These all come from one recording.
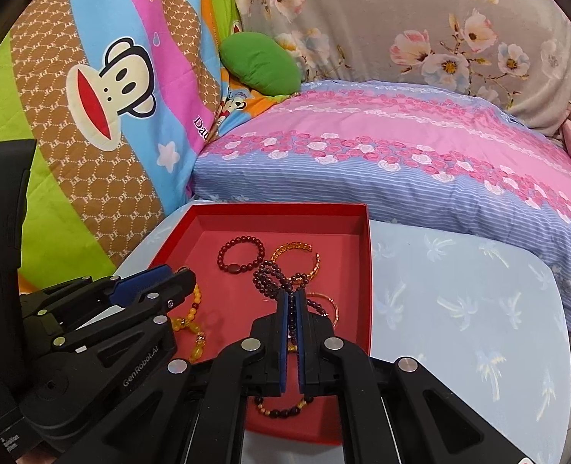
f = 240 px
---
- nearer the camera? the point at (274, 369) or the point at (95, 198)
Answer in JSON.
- {"value": "point at (274, 369)"}
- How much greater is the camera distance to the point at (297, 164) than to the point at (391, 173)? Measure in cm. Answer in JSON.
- {"value_cm": 5.1}
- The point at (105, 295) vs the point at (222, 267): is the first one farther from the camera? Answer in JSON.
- {"value": false}
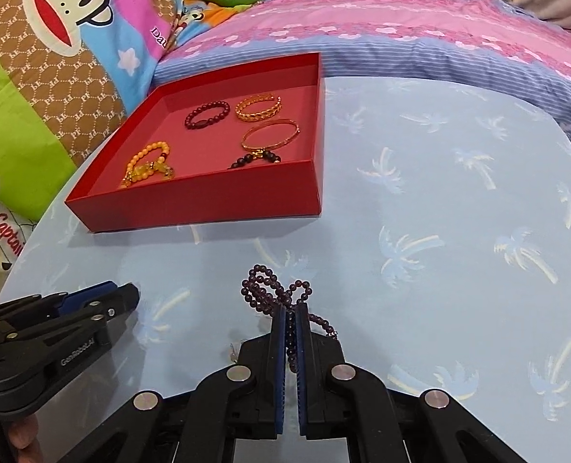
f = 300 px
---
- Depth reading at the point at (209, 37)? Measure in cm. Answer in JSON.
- {"value_cm": 57.5}
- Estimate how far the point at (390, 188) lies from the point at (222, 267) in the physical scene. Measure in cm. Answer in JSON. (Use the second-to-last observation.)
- {"value_cm": 25.9}
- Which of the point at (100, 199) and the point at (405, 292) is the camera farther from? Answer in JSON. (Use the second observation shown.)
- {"value": "point at (100, 199)"}
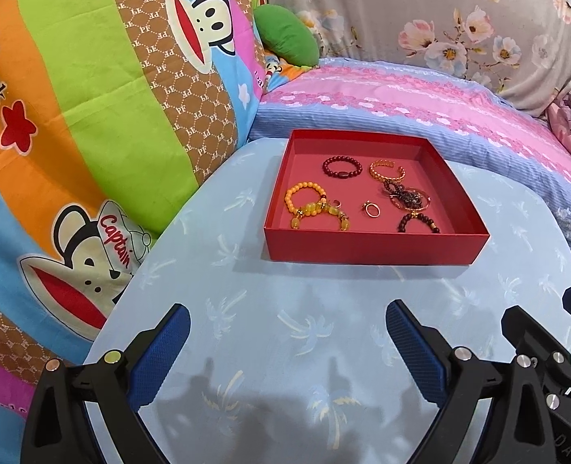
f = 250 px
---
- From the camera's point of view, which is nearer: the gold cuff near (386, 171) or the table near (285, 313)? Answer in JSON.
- {"value": "table"}
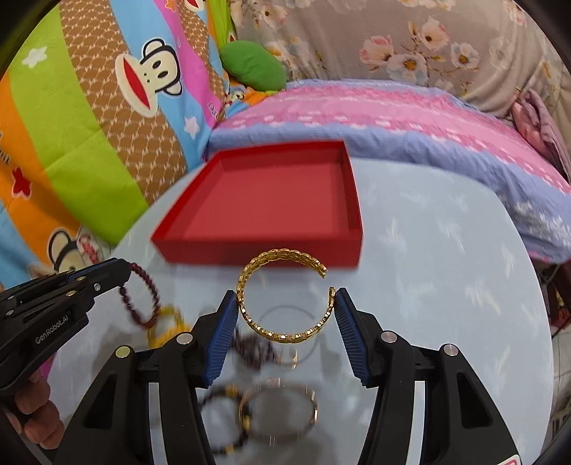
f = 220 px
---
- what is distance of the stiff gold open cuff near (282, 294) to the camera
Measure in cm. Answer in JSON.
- {"value_cm": 21.7}
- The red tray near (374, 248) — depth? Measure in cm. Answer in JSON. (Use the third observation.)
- {"value_cm": 23.1}
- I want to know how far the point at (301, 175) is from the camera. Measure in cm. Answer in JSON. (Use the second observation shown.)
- {"value_cm": 18.8}
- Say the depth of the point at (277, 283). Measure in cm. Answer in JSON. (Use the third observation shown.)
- {"value_cm": 24.7}
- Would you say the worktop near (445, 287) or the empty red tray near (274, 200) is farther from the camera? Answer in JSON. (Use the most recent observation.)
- {"value": "empty red tray"}
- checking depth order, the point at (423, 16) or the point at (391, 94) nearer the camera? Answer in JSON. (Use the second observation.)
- {"value": "point at (391, 94)"}
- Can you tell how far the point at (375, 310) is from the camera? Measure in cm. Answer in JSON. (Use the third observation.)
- {"value_cm": 21.6}
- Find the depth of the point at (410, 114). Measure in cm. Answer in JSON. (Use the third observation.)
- {"value_cm": 48.0}
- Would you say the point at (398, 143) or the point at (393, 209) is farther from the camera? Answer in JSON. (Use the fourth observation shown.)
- {"value": "point at (398, 143)"}
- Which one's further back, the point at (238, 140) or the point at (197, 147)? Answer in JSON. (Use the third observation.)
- {"value": "point at (238, 140)"}
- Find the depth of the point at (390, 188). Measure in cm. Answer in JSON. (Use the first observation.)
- {"value_cm": 32.1}
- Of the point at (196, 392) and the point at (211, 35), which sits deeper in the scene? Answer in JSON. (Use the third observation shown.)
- {"value": "point at (211, 35)"}
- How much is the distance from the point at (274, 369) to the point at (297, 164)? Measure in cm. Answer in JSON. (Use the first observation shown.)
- {"value_cm": 35.2}
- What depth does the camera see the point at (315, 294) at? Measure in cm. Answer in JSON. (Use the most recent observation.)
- {"value_cm": 21.1}
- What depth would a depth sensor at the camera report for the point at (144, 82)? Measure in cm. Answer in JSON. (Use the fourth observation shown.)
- {"value_cm": 31.5}
